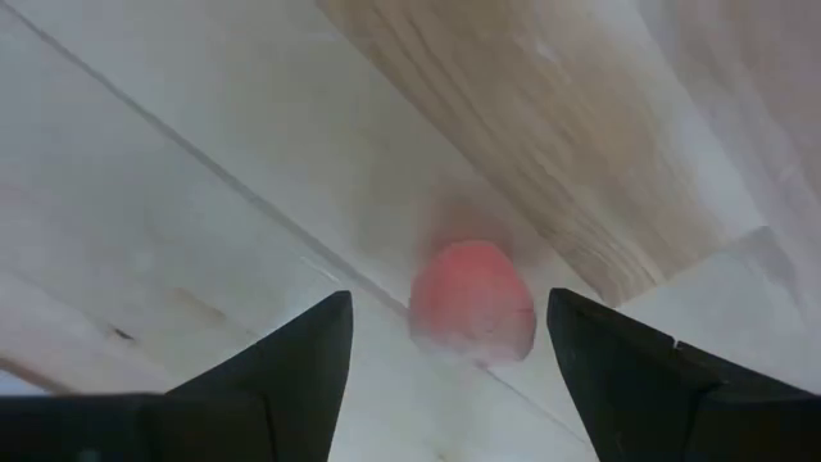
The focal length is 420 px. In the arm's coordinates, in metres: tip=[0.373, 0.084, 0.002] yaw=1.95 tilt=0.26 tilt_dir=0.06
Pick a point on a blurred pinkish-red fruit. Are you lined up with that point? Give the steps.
Blurred pinkish-red fruit: at (473, 302)
Going straight down, the gripper lands at: (451, 303)
Gap right in the picture ~ 0.005 m
Gap up in the picture ~ 0.007 m
Picture right, in the arm's axes = (cos(yaw), sin(yaw)) = (cos(1.95), sin(1.95)) = (-0.370, 0.929)
Picture up, in the arm's axes = (-sin(yaw), cos(yaw)) = (-0.929, -0.370)
Move = gap right * picture right + gap up * picture up = 0.005 * (-0.370, 0.929) + 0.007 * (-0.929, -0.370) = (-0.008, 0.002) m
Target = tip + move = (0.373, 0.084) + (-0.008, 0.002) = (0.365, 0.086) m
Length of the move = sqrt((-0.008)**2 + 0.002**2) = 0.008 m
Lined up (within 0.02 m)? 0.008 < 0.02, so yes
